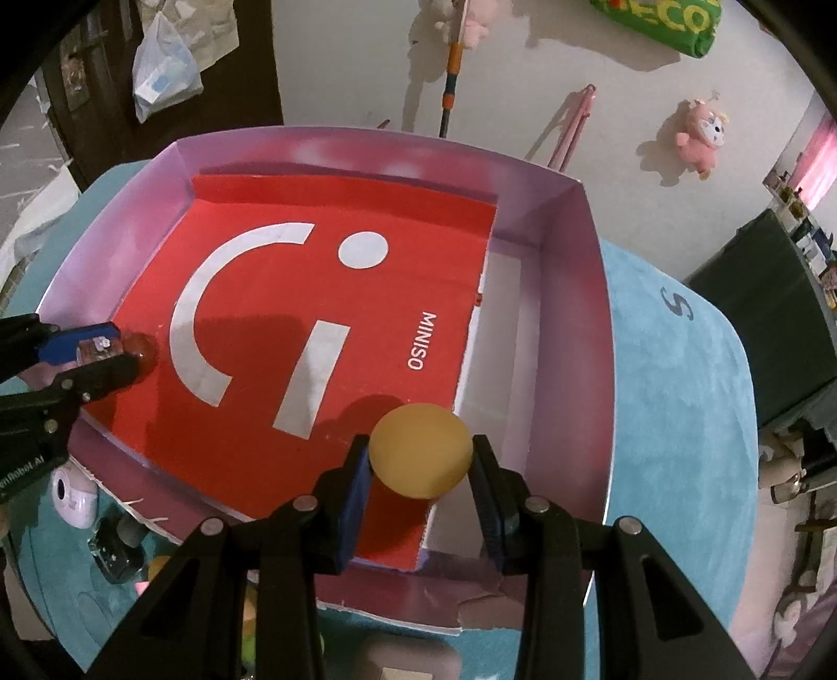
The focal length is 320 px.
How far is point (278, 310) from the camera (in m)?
0.174
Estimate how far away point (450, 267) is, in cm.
19.0
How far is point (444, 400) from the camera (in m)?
0.158
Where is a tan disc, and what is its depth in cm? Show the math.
Pixel: (419, 444)
Edges: (382, 418), (458, 483)
Size in the image = sqrt((458 - 382)**2 + (483 - 418)**2) = 100 px
Real size ~ 3.6 cm
Distance from the camera = focal length * real size / size in the image = 320 * 3.6 / 100 = 11.5 cm
